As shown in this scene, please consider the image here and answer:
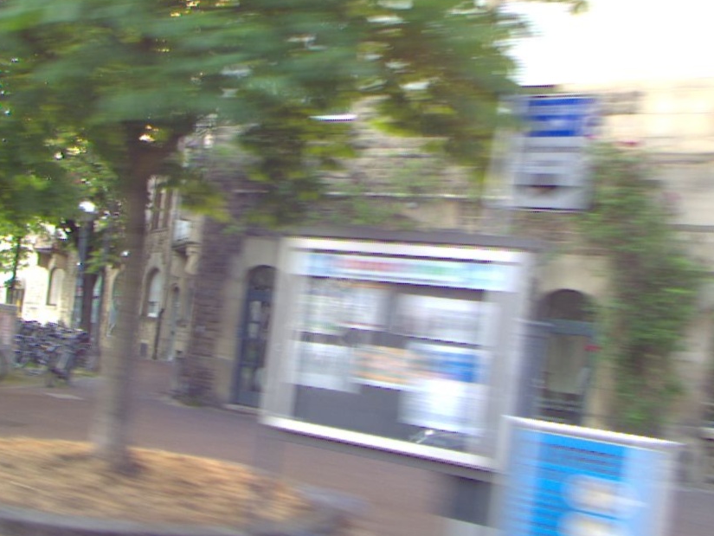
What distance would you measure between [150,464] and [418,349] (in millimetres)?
4340

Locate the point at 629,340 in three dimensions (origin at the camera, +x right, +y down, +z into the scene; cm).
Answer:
(399, 105, 1296)

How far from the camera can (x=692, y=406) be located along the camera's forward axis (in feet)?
43.0

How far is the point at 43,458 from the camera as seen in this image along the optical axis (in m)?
6.88

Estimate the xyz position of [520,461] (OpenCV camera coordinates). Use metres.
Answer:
(0.80, 0.92, 4.21)

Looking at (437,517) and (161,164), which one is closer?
(161,164)

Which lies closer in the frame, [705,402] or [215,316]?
[705,402]

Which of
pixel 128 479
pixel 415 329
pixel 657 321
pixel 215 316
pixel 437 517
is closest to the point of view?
pixel 415 329

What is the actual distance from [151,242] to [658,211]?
28.0ft

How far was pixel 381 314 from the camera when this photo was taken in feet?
15.4

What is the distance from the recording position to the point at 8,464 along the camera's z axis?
256 inches

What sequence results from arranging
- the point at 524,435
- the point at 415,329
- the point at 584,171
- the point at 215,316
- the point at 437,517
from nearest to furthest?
the point at 524,435
the point at 415,329
the point at 584,171
the point at 437,517
the point at 215,316

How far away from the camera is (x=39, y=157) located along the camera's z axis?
1191cm

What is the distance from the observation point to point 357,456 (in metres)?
4.63

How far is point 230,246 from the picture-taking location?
16334 millimetres

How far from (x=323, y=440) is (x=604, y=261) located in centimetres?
968

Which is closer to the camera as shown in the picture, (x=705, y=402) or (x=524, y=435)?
(x=524, y=435)

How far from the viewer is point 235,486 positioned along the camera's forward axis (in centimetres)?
745

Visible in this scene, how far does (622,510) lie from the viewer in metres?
4.08

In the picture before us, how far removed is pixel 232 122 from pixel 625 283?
1043cm

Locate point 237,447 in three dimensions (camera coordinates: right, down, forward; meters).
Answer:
(-1.59, 2.29, 11.10)

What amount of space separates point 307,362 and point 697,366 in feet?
32.5

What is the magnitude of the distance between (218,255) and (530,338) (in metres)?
12.5
